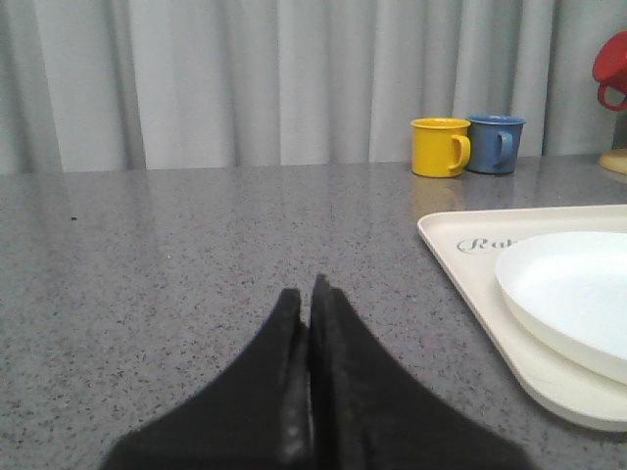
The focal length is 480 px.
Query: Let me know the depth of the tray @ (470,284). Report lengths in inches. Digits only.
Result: 13.6
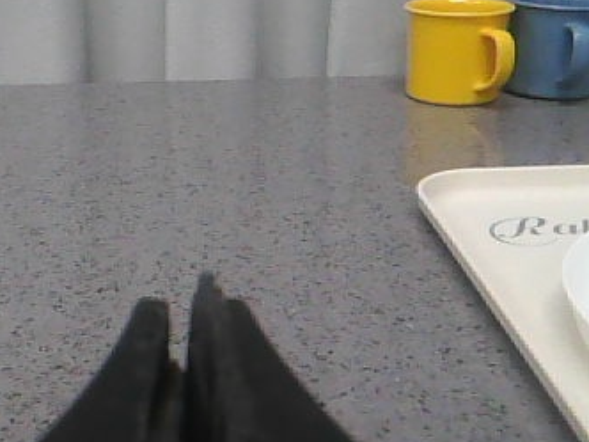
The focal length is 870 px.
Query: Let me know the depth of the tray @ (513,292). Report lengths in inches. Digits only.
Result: 14.4
